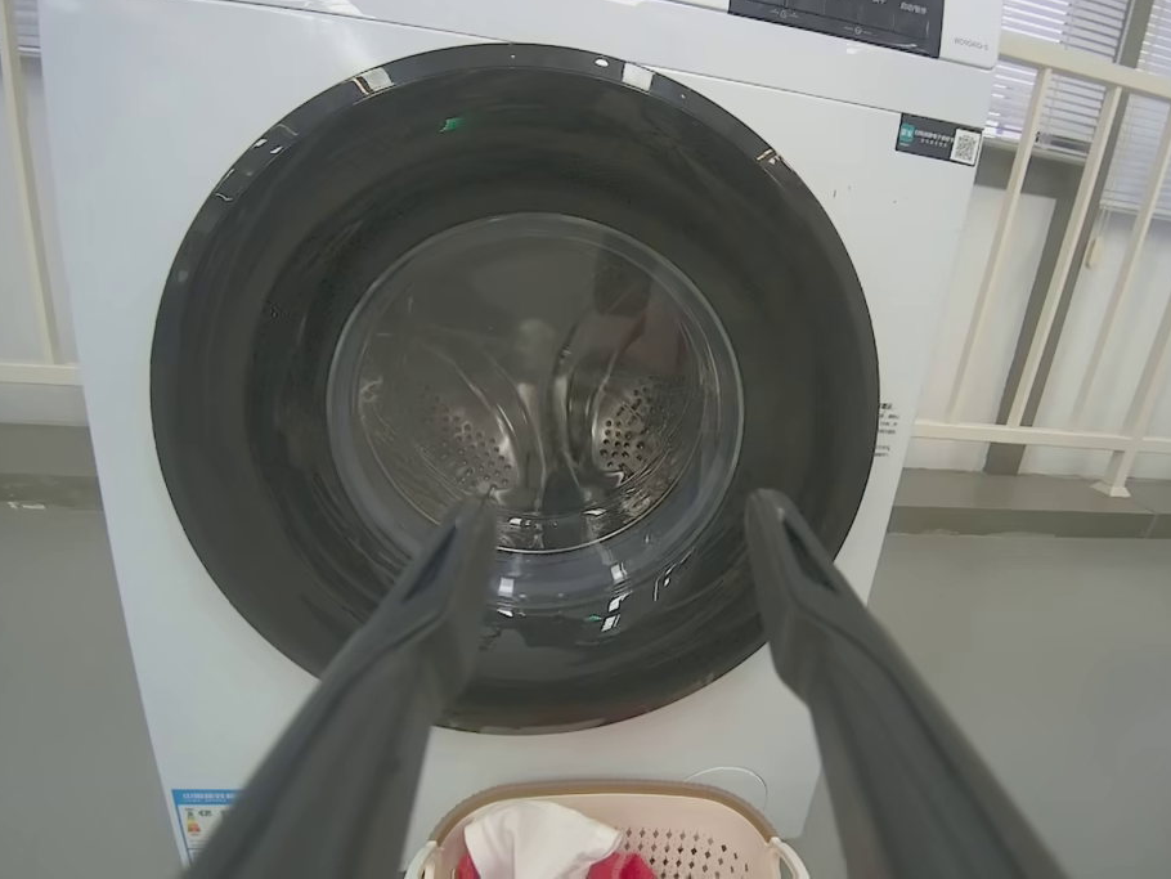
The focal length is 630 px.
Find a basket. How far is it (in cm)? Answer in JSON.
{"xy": [604, 793], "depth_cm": 58.0}
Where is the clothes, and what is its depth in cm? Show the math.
Location: (538, 841)
Edge pixels: (463, 839), (623, 839)
Size in the image = 623 - 463 = 160 px
True size ≈ 13.2 cm
Distance from the camera = focal length × true size / size in the image = 630 × 13.2 / 160 = 52.0 cm
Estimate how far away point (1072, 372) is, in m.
1.74
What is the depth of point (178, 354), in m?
0.38
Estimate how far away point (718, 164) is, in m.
0.39
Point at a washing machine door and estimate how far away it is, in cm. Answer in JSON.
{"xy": [243, 379], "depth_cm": 40.2}
